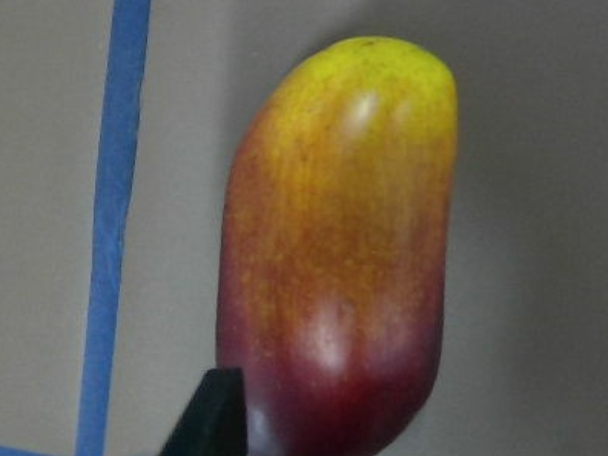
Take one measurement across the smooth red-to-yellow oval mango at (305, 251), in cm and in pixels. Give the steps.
Real span ≈ 5.8 cm
Opposite edges: (221, 245), (444, 263)
Span in the image = √((444 - 221)² + (263 - 245)²) = 224 px
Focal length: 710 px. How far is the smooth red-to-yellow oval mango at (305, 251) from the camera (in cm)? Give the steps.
Depth = focal length × real span / span in the image = 710 × 5.8 / 224 = 18.4 cm
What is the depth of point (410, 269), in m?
0.175
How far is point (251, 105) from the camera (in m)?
0.217
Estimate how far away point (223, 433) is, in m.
0.132
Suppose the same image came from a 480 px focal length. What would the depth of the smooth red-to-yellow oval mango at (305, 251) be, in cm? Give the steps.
Depth = focal length × real span / span in the image = 480 × 5.8 / 224 = 12.4 cm
